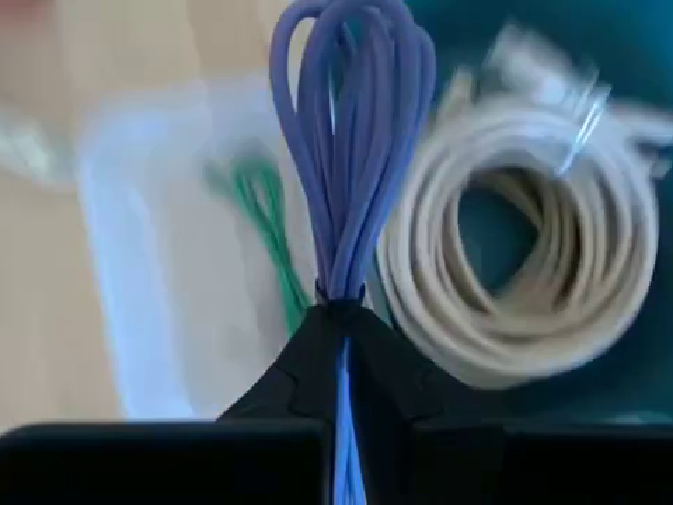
Camera distance of pixel (565, 226) (centimetres)? Answer in JSON.
=> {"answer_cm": 27.3}
Camera distance of pixel (568, 54) (centimetres)? Answer in JSON.
=> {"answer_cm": 28.9}
Camera distance of pixel (581, 55) (centimetres)? Answer in JSON.
=> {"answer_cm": 28.5}
Camera distance of pixel (477, 310) (centimetres)? Answer in JSON.
=> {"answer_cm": 26.2}
Camera distance of pixel (218, 393) (centimetres)? Answer in JSON.
=> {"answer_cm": 29.9}
